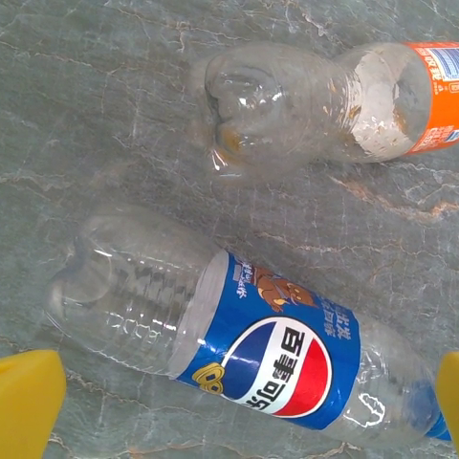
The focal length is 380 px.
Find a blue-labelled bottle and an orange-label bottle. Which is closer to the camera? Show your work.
Blue-labelled bottle: at (148, 294), depth ~ 14.7 cm
Orange-label bottle: at (454, 69), depth ~ 21.7 cm
Compare the depths: 14.7 < 21.7
Answer: blue-labelled bottle
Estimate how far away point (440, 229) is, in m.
0.288
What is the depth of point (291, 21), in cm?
27.0
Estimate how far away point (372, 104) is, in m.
0.201
